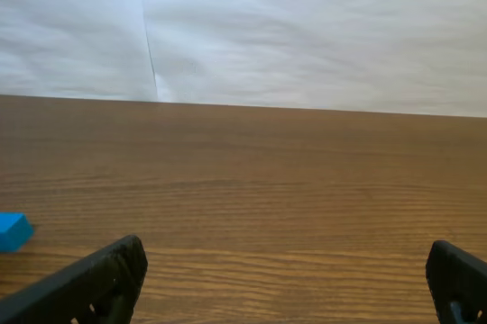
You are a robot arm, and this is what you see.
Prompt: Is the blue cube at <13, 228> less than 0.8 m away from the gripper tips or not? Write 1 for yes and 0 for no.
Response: 1

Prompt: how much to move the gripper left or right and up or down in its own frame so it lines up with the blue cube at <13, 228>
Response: left: 0.265 m; down: 0.114 m

